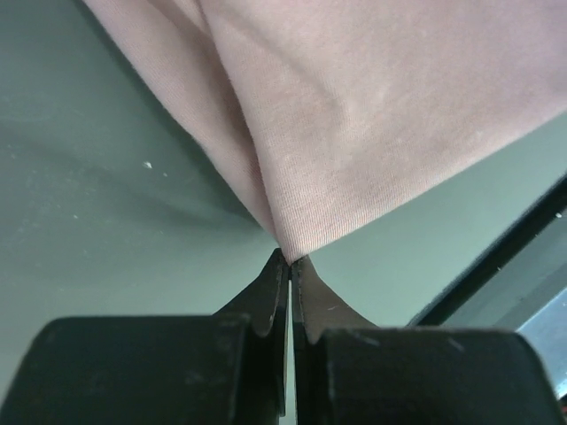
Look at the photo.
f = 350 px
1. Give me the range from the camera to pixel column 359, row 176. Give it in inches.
5.0
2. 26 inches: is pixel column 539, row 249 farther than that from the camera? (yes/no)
no
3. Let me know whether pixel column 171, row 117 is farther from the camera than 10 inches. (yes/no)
no
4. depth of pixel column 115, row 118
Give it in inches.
4.4
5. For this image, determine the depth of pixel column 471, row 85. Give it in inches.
5.5
